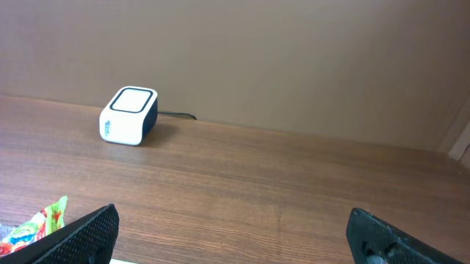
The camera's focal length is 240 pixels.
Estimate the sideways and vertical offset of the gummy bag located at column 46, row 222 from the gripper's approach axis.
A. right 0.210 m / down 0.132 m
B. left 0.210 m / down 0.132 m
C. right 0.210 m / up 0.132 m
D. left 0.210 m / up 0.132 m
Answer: B.
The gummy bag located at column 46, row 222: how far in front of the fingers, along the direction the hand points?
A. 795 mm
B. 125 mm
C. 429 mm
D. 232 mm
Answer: B.
